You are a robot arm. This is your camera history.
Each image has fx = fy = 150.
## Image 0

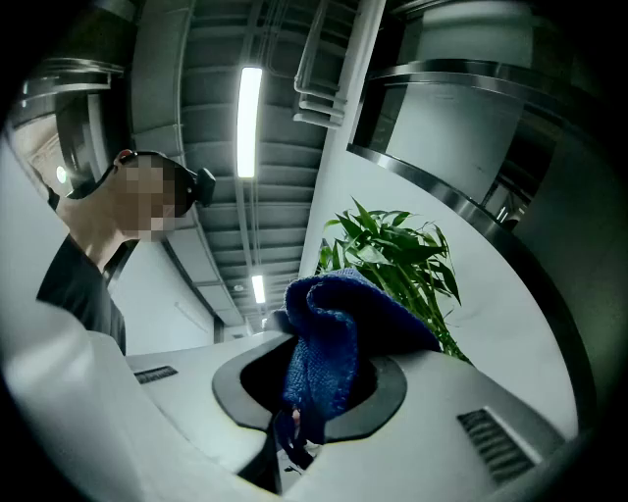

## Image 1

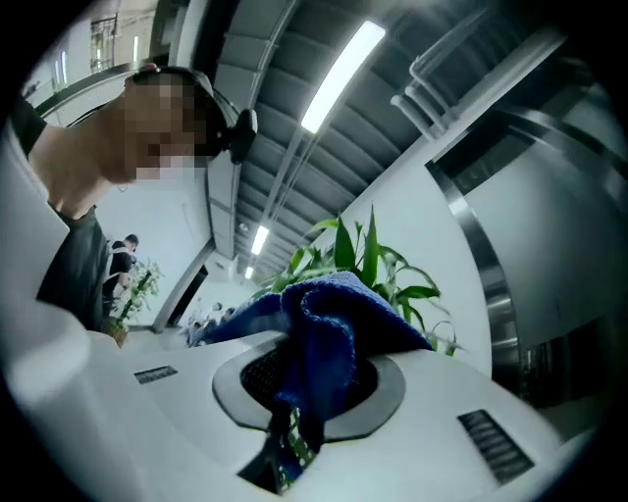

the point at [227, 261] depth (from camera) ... 4.9 m
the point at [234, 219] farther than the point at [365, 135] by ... 1.7 m
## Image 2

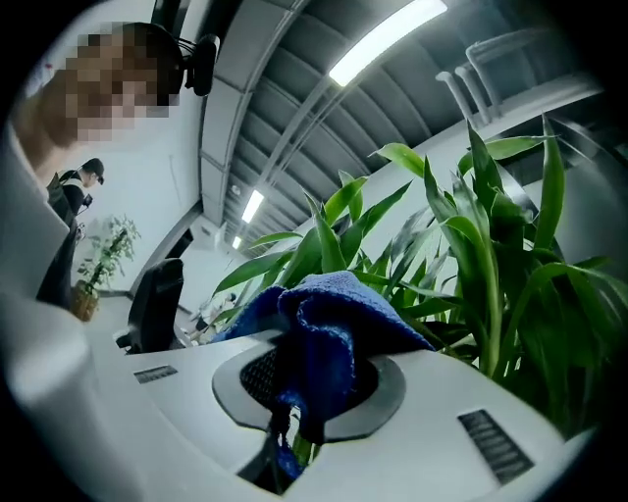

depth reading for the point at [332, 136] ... 1.6 m
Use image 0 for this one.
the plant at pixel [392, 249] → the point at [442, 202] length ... 0.5 m
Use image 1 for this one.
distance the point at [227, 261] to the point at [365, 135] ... 5.4 m
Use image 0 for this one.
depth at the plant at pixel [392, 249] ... 0.5 m
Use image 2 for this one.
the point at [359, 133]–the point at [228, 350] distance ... 2.1 m
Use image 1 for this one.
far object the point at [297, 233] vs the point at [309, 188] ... the point at [297, 233]
